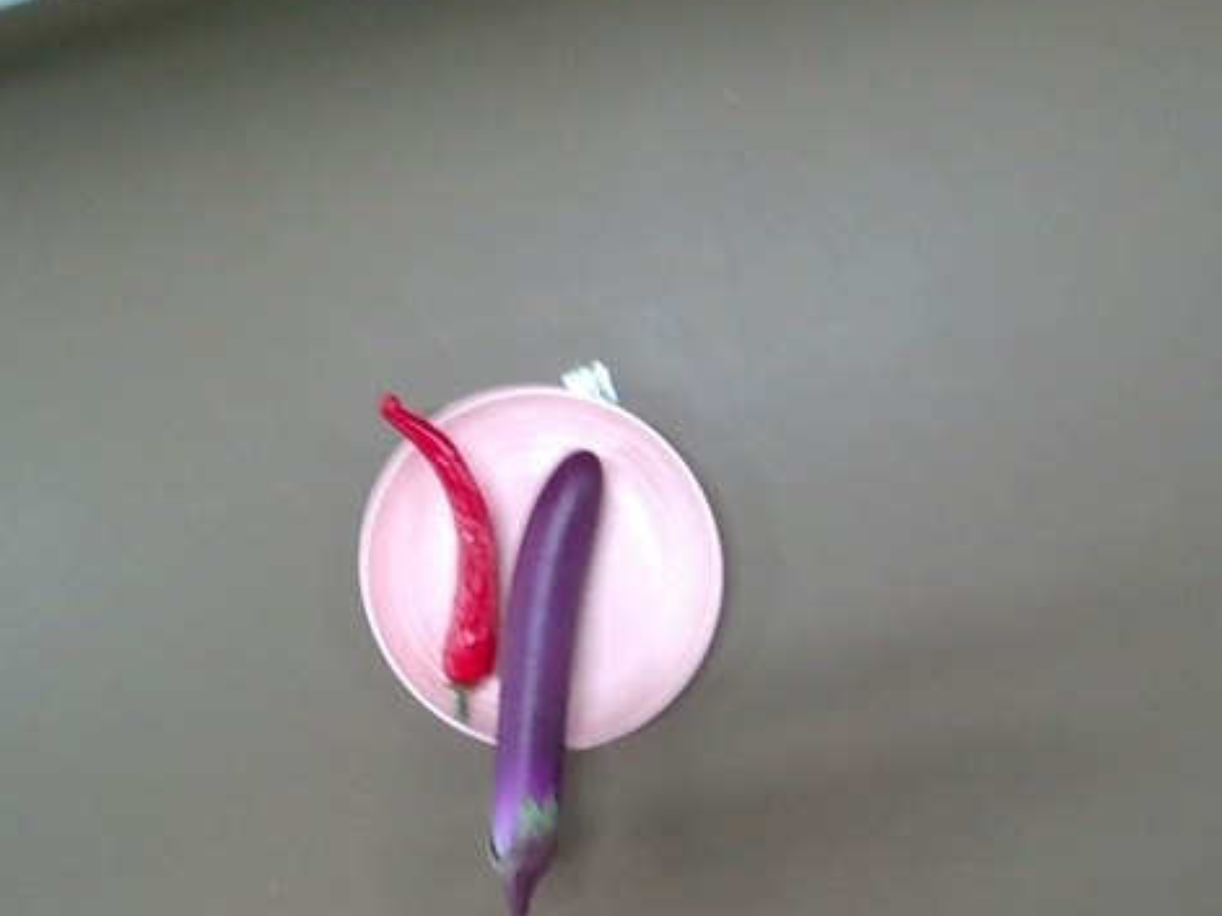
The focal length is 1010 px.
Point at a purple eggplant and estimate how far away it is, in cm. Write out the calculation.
Pixel: (553, 561)
Endpoints: (507, 894), (566, 457)
Size in pixels = √((566 − 507)² + (894 − 457)²) = 441 px
Real size ≈ 24.1 cm
Distance = focal length × real size ÷ size in pixels = 1010 × 24.1 ÷ 441 = 55.2 cm
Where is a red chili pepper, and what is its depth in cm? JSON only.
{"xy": [470, 637], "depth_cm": 55.0}
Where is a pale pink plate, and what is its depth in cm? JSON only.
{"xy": [657, 566], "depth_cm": 55.7}
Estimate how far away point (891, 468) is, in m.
0.551
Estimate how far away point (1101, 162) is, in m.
0.527
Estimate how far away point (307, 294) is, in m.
0.559
